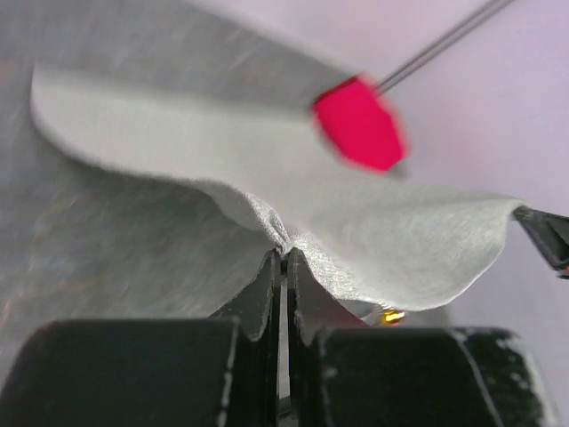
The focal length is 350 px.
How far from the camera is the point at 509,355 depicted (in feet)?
0.105

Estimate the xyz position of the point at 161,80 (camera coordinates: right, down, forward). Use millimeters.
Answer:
(-197, -207, 531)

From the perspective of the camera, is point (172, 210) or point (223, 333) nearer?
point (223, 333)

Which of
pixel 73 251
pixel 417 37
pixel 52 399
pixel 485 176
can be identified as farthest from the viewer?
pixel 417 37

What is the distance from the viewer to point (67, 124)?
1.390 ft

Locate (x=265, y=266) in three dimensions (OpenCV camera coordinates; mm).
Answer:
(-9, 18, 124)

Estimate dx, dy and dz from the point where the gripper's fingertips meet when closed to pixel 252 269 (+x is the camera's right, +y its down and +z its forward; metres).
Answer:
(-0.054, 0.063, 0.372)

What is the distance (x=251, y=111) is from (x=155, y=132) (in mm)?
195

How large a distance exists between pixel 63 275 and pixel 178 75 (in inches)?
13.71

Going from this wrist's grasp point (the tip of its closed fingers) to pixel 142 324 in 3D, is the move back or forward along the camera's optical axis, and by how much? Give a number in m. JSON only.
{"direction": "back", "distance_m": 0.115}

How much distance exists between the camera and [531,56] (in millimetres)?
753

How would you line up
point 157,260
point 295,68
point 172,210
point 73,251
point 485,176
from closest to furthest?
point 73,251
point 157,260
point 172,210
point 295,68
point 485,176

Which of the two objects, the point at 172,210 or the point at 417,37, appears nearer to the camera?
the point at 172,210

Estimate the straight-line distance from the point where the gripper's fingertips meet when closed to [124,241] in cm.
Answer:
33.7

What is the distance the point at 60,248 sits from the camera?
0.377 metres

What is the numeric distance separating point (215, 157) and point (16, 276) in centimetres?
29.9

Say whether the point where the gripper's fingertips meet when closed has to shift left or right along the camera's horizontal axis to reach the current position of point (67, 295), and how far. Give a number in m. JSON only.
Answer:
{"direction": "left", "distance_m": 0.235}

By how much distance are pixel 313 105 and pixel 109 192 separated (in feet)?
1.563

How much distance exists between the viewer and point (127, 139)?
1.529 feet

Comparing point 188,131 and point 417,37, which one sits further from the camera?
point 417,37

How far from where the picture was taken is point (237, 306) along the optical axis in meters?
0.088

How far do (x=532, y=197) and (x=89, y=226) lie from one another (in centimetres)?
82.8

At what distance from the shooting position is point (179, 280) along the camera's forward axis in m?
0.447

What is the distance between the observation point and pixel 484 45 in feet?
2.715

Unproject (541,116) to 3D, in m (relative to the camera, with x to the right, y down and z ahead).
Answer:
(0.538, -0.211, 0.732)

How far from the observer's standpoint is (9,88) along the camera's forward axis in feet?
1.303

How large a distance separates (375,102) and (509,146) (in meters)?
0.320
